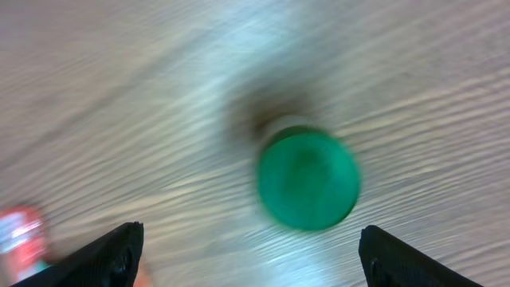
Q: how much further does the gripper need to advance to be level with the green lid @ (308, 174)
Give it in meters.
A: The green lid @ (308, 174): 0.057 m.
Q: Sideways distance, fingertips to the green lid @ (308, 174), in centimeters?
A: Looks like 3.2 cm to the right.
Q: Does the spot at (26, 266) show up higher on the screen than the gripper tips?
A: No.
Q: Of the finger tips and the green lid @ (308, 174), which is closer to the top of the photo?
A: The green lid @ (308, 174) is closer to the top edge than the finger tips.
